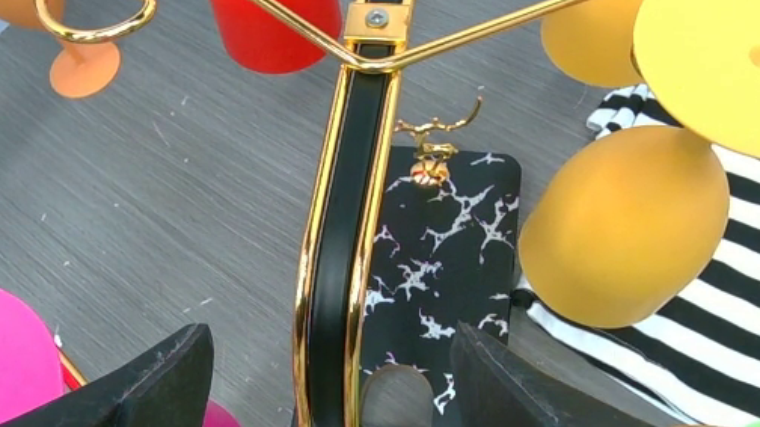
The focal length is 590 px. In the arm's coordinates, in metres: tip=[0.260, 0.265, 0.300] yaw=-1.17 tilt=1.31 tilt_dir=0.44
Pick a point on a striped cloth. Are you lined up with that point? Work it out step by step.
Striped cloth: at (733, 352)
Where the gripper would land if lowered vertically: (342, 362)
Error right in the picture ≈ 0.231 m
Error up in the picture ≈ 0.068 m
Picture right, in the arm's axes = (cos(yaw), sin(yaw)) = (cos(-1.17), sin(-1.17)) = (0.390, -0.921)
Picture up, in the arm's axes = (-sin(yaw), cos(yaw)) = (0.921, 0.390)
Move = error right × picture right + error up × picture up = 0.231 × (0.390, -0.921) + 0.068 × (0.921, 0.390) = (0.153, -0.186) m
New position = tip + move = (0.260, 0.265) + (0.153, -0.186) = (0.413, 0.079) m
Distance to move = √(0.153² + (-0.186)²) = 0.241 m
Lined up (within 0.02 m)? 0.241 ≥ 0.02, so no
